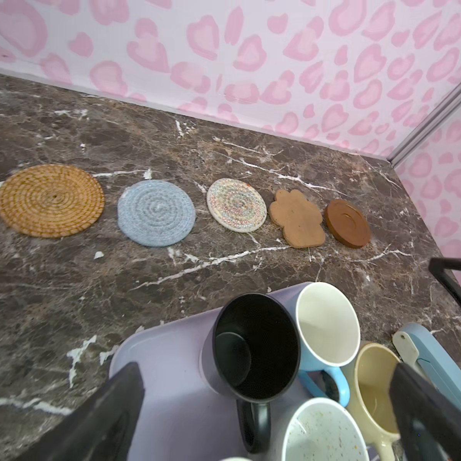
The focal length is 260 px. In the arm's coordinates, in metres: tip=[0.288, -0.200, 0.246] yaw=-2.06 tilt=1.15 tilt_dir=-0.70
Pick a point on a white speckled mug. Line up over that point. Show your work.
White speckled mug: pixel (320, 433)
Where the gripper would land: (166, 417)
Offset right in the image ≈ 0.163 m
Offset up in the image ≈ -0.014 m
Image right, in the arm's axes = (cos(yaw), sin(yaw)) = (cos(-2.06), sin(-2.06)) = (-0.470, -0.883)
Image up, in the arm's axes = (-sin(yaw), cos(yaw)) = (0.883, -0.470)
Move = offset right × image right + offset up × image up = 0.163 × (-0.470, -0.883) + (-0.014) × (0.883, -0.470) = (-0.089, -0.137) m
New position = tip + move = (0.288, -0.200) + (-0.089, -0.137) = (0.199, -0.337) m
Length of the move = √((-0.089)² + (-0.137)²) = 0.163 m
Lined up before the move (within 0.02 m)? 0.163 ≥ 0.02, so no
